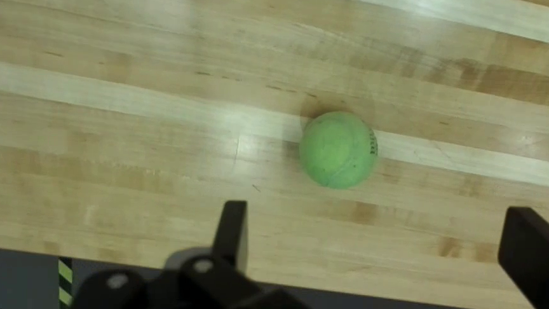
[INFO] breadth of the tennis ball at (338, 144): 6.2 centimeters
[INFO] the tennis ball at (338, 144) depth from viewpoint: 36.1 centimeters
